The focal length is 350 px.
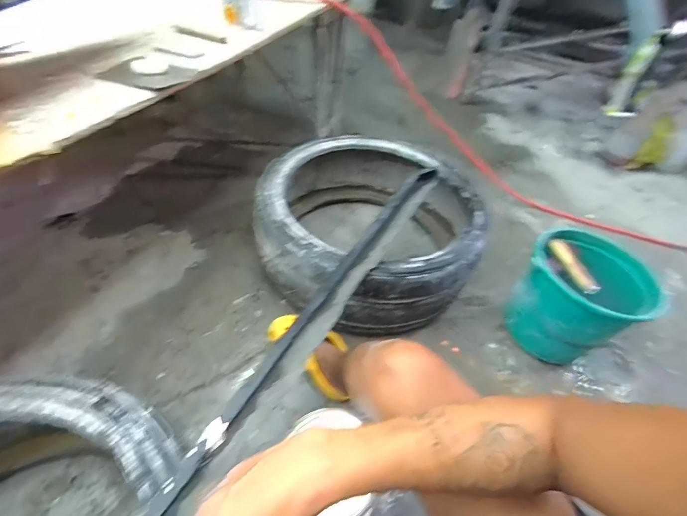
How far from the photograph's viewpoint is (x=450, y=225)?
44.52 inches

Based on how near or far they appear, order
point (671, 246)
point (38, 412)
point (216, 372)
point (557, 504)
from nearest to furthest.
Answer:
1. point (557, 504)
2. point (38, 412)
3. point (216, 372)
4. point (671, 246)

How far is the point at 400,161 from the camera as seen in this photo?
114.5 centimetres

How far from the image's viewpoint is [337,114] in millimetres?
1340

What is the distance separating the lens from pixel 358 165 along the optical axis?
1.230 m

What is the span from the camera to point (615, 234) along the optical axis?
144.3cm

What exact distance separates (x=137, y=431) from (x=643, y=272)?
43.99 inches

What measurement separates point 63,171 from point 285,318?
0.878 meters

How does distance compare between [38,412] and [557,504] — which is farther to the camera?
[38,412]

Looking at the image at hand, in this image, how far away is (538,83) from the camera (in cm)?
205.3

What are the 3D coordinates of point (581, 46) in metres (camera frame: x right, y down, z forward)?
(1.100, -0.980, 1.630)

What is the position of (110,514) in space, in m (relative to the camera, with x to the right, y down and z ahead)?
(-0.412, 0.453, 0.623)

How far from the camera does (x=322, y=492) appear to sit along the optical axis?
0.834ft

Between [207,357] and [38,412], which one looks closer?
[38,412]

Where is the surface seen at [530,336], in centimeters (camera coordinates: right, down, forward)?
(48.0, 20.2, 90.1)

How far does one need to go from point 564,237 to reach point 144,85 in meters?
1.038

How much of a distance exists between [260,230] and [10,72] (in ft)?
1.682

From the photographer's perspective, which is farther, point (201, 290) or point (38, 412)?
point (201, 290)

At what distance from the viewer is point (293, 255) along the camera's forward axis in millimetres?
801

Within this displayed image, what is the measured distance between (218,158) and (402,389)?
4.532 feet

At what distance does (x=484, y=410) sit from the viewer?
314mm

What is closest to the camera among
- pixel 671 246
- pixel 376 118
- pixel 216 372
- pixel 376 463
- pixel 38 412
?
pixel 376 463

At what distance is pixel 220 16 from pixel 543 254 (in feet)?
3.088
